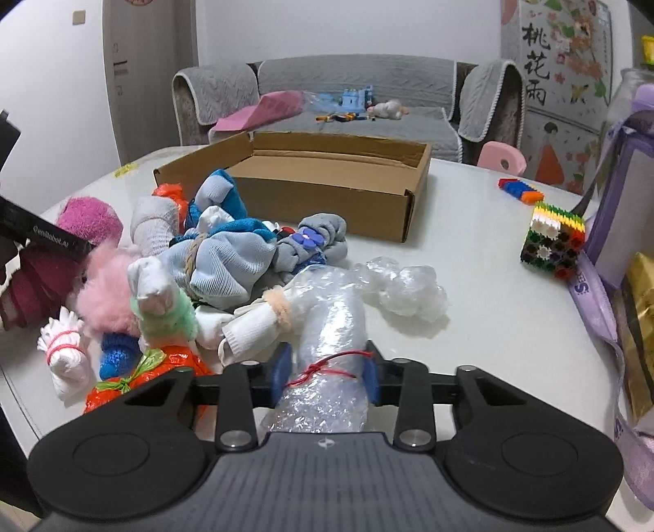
How far is point (365, 74) from where the picture was taken (centimetres)? Leave out the unit. 135
How far is the blue-orange block strip located at (521, 190) from where the picture was taken (centimetres)? Leave out the unit. 36
How far is point (152, 266) from where the picture was taken (centimetres)? Leave out the unit. 13
How far is the bubble-wrap roll located at (327, 327) from where the picture was taken (centimetres)? Leave out the unit. 13
How far is the coloured block cube located at (552, 242) from where the picture was taken (centimetres)? Leave out the unit. 21
How far is the grey sofa located at (347, 73) from where the picture was taken (centimetres)? Leave out the unit. 138
Point (545, 324) farther than point (483, 384) by (centimetres)? Leave out the unit. 10
Could you figure out which of point (404, 326) and point (343, 199) is farther away? point (343, 199)
